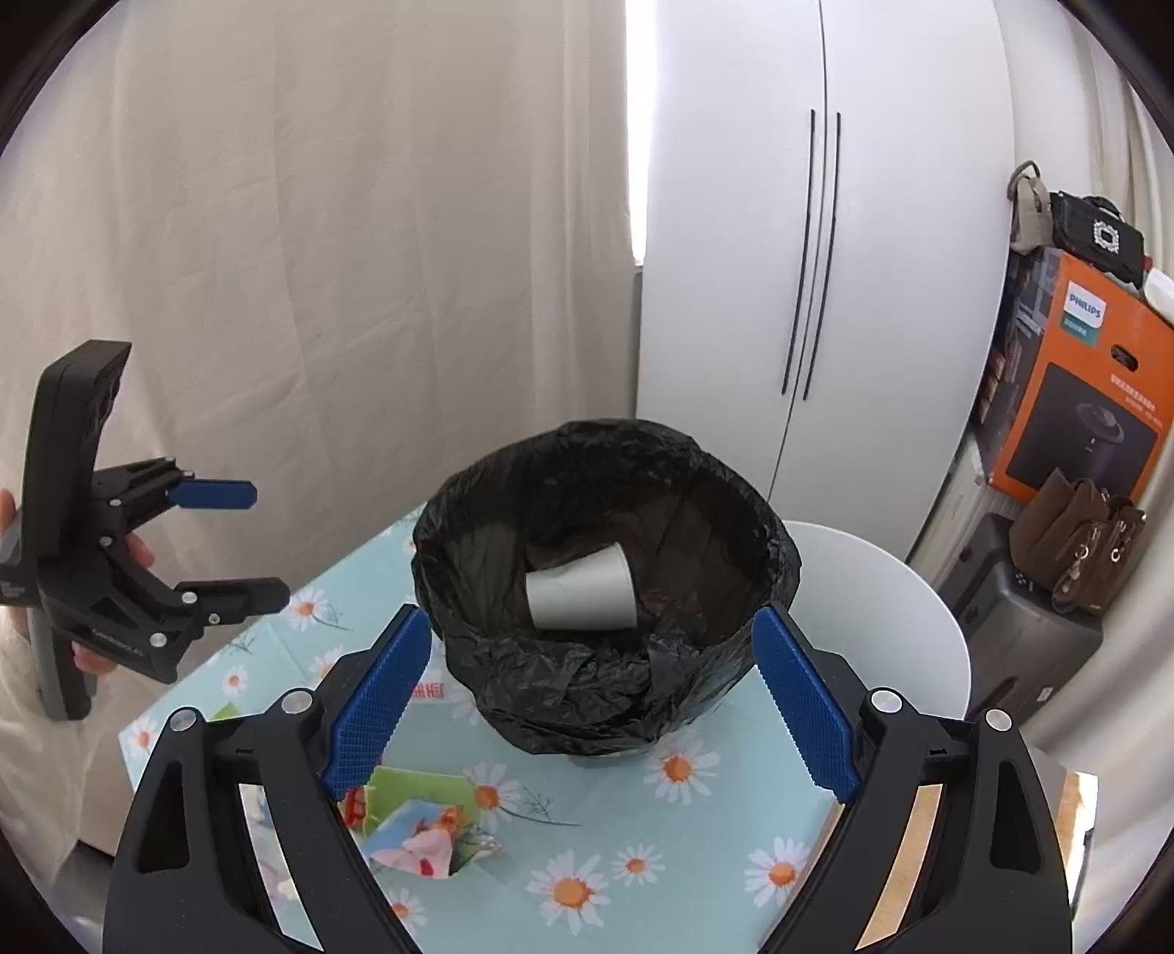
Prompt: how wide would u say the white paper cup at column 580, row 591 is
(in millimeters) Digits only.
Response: 92

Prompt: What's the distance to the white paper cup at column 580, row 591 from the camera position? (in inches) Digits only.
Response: 15.2

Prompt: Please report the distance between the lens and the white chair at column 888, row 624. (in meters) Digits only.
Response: 0.382

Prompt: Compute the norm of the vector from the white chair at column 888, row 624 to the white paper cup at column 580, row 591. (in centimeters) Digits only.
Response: 32.9

